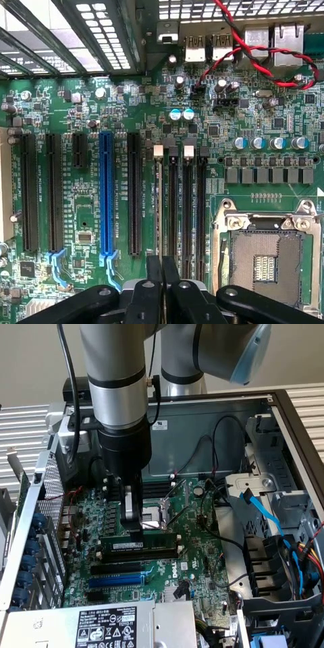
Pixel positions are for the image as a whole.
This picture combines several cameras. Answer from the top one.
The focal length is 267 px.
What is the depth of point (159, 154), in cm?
17.8
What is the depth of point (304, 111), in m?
0.186
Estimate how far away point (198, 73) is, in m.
0.190
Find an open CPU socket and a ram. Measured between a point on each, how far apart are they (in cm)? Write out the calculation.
Open CPU socket: at (265, 260), depth ≈ 19.2 cm
Ram: at (157, 202), depth ≈ 19.7 cm
Difference in the image plane ≈ 8.9 cm
Depth difference = 19.7 - 19.2 = 0.5 cm
Distance = √(difference in the image plane² + depth difference²) = √(8.9² + 0.5²) = 8.9 cm
